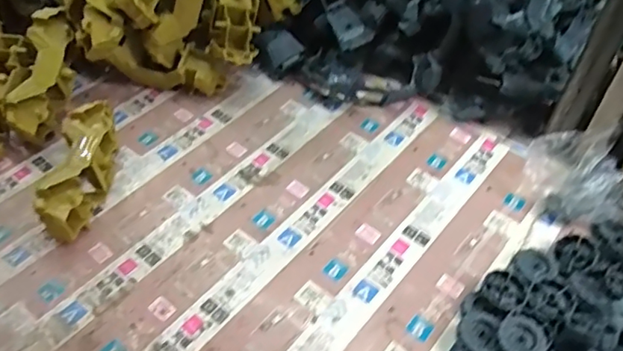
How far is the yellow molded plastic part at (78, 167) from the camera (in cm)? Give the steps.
Endpoints: (107, 103), (51, 236)
Actual size: about 15.4 cm
Size in pixels = sqrt((107 - 51)^2 + (236 - 103)^2) = 144 px
Focal length: about 530 px
Depth = focal length * actual size / size in pixels = 530 * 15.4 / 144 = 56.7 cm
